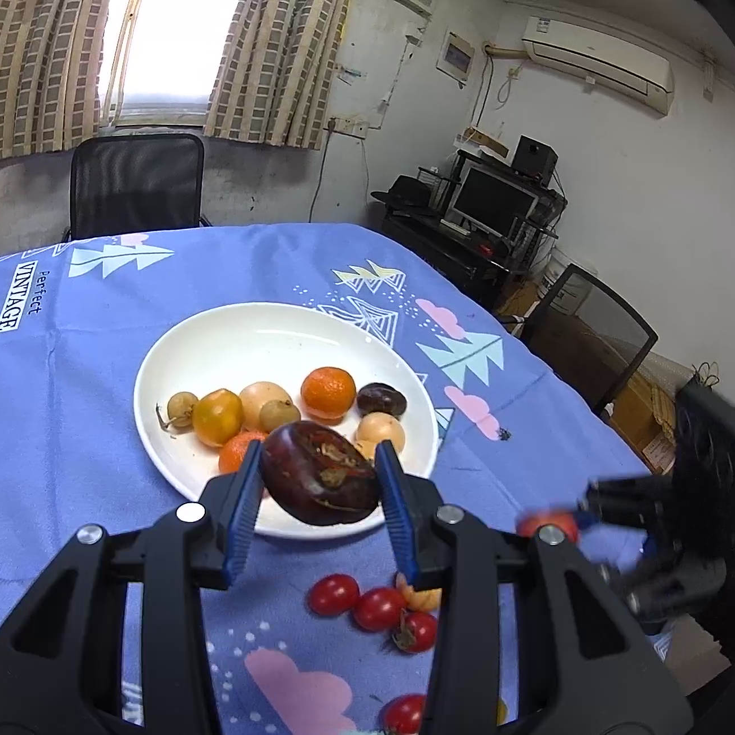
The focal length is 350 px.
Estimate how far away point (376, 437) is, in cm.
26.5
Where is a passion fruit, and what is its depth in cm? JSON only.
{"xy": [319, 475], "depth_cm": 9.3}
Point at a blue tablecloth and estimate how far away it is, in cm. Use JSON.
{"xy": [36, 396], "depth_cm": 23.2}
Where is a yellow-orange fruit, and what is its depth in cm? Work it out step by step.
Pixel: (218, 417)
Opposite edges: (196, 436), (240, 398)
Span in the image = √((240 - 196)² + (436 - 398)²) = 58 px
Actual span ≈ 4.2 cm
Depth = focal length · actual span / span in the image = 350 · 4.2 / 58 = 25.3 cm
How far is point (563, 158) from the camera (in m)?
1.202
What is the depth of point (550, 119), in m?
1.174
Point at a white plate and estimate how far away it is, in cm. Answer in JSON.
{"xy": [218, 351], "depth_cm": 32.7}
